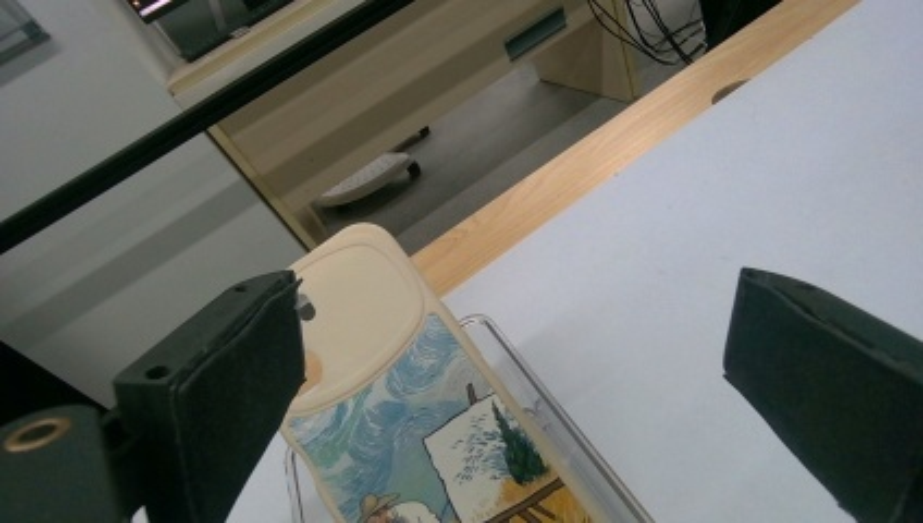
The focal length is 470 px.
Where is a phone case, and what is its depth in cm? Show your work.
Position in the image: (414, 439)
Edge pixels: (320, 491), (484, 365)
Apparent size = sqrt((484 - 320)**2 + (491 - 365)**2) = 207 px
Real size ~ 7.8 cm
Depth = focal length * real size / apparent size = 470 * 7.8 / 207 = 17.7 cm
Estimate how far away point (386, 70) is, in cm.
125.2
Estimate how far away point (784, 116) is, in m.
0.32
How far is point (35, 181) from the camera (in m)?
1.02
